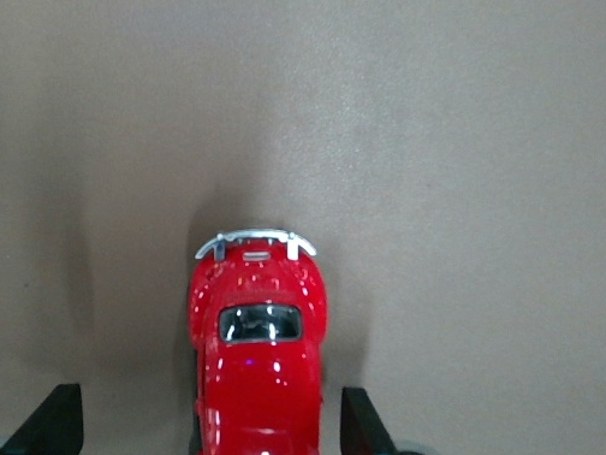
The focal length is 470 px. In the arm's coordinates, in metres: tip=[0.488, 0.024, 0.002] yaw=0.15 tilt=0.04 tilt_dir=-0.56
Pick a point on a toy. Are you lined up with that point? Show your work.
Toy: pixel (256, 388)
Spot straight below the gripper: (216, 401)
Gap right in the picture ≈ 0.013 m
Gap up in the picture ≈ 0.018 m
Picture right, in the arm's axes = (cos(yaw), sin(yaw)) = (cos(0.15), sin(0.15)) = (0.989, 0.149)
Picture up, in the arm's axes = (-sin(yaw), cos(yaw)) = (-0.149, 0.989)
Move = gap right × picture right + gap up × picture up = 0.013 × (0.989, 0.149) + 0.018 × (-0.149, 0.989) = (0.010, 0.020) m
Goal = tip + move = (0.488, 0.024) + (0.010, 0.020) = (0.498, 0.044) m
Length of the move = √(0.010² + 0.020²) = 0.022 m
Lined up (within 0.02 m)? 0.022 ≥ 0.02, so no
